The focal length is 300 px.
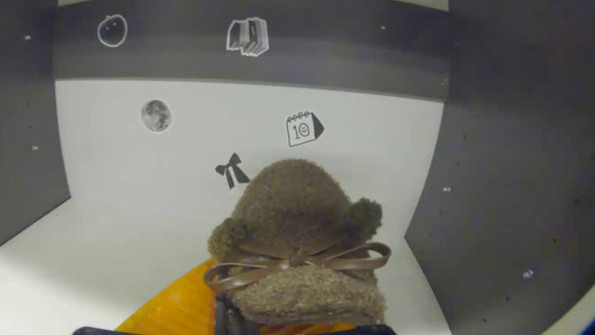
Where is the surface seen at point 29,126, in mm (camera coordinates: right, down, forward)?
(-320, -51, 237)

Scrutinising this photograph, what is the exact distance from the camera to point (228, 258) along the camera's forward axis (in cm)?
11.2

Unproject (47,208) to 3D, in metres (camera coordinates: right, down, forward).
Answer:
(-0.335, 0.076, 0.287)

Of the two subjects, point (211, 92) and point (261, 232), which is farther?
point (211, 92)

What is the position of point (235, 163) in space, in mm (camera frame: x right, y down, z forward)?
(-70, -5, 324)

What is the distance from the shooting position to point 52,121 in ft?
0.916

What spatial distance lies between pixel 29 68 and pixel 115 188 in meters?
0.218

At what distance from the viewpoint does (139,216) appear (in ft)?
1.131

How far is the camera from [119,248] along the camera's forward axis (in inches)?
11.00

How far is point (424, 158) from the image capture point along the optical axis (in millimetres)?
330

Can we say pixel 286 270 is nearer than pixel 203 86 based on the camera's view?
Yes

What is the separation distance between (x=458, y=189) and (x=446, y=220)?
40mm

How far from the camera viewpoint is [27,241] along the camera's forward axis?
22.3cm

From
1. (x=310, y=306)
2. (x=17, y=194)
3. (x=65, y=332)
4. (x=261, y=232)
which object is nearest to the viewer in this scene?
(x=310, y=306)

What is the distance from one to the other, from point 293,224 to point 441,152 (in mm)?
249

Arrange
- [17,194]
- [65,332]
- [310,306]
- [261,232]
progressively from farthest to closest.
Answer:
[17,194] > [65,332] > [261,232] > [310,306]

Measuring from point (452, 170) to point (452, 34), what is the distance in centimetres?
16.7

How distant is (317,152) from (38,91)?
358 millimetres

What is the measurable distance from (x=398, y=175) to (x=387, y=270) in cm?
12.8

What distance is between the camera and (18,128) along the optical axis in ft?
0.715

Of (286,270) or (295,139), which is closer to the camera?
(286,270)

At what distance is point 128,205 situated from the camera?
343 millimetres

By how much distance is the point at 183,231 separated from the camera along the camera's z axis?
341 millimetres
